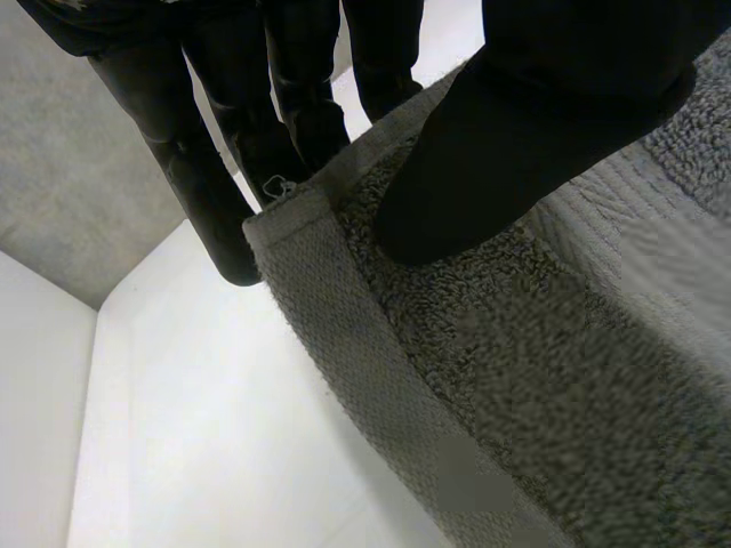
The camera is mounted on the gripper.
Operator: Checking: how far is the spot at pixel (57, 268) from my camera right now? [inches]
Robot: 24.1 inches from the camera.
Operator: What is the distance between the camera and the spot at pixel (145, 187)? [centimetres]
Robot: 61.6 centimetres.
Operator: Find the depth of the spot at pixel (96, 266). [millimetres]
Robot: Estimated at 626 millimetres.
